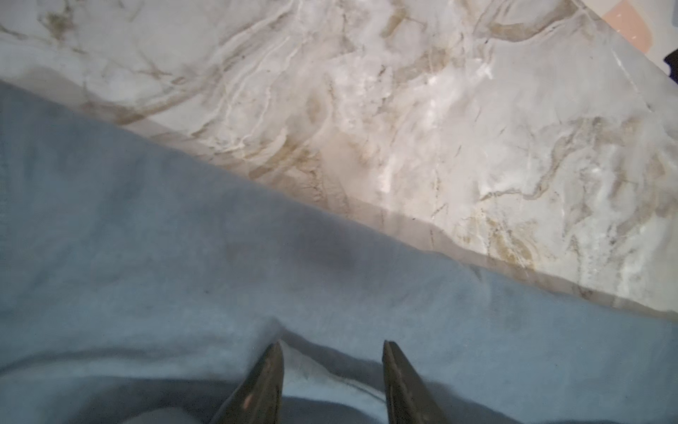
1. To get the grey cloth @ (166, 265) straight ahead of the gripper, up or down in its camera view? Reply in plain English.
As shown by the wrist cam, the gripper reaches the grey cloth @ (166, 265) in aim by moving up.
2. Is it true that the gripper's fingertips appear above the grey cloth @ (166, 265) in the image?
No.
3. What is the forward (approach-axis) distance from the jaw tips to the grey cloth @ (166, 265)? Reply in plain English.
Looking down the gripper's axis, the fingertips are behind the grey cloth @ (166, 265) by 3.8cm.
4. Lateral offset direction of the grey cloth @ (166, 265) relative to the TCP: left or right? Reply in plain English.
Measured against the claw, the grey cloth @ (166, 265) lies left.
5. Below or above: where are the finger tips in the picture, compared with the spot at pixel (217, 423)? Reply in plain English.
In the picture, the finger tips are above the spot at pixel (217, 423).
